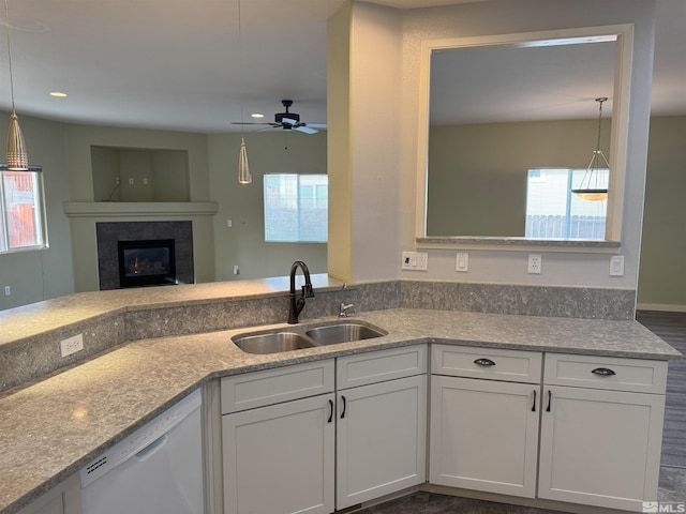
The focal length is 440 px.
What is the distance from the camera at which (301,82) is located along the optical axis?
4.47 metres

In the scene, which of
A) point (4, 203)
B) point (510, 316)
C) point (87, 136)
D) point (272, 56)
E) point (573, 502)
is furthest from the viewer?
point (87, 136)

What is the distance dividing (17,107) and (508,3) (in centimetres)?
588

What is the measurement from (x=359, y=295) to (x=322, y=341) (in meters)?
0.38

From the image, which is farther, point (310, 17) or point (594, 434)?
point (310, 17)

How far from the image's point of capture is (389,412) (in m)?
2.16

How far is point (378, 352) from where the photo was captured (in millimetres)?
2100

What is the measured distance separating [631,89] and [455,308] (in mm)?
1527

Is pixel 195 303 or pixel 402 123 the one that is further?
pixel 402 123

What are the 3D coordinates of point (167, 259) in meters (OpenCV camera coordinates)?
(-3.14, 0.05, 7.91)

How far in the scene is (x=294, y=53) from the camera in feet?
11.5

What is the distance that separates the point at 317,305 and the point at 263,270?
549 centimetres

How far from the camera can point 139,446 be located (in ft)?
4.57

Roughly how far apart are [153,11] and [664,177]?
6359 millimetres

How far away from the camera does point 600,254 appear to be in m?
2.47

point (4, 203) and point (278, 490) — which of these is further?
point (4, 203)

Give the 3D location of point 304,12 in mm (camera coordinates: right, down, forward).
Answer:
(-233, -1499, 2703)

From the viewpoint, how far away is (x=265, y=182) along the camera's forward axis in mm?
7762

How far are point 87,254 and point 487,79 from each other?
21.1 ft

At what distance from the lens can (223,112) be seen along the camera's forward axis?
5.93 m

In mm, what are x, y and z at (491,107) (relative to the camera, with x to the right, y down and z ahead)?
(1753, -1766, 5215)

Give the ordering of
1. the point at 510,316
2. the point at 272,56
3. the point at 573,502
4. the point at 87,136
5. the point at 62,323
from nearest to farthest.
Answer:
the point at 62,323
the point at 573,502
the point at 510,316
the point at 272,56
the point at 87,136

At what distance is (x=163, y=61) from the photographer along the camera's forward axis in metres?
3.72
